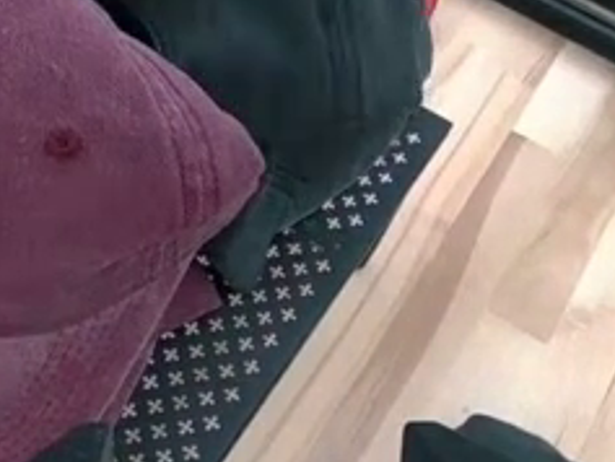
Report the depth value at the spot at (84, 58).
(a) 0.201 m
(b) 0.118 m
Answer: a
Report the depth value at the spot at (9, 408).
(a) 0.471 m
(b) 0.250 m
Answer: b
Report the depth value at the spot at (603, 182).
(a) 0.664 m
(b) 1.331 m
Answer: a
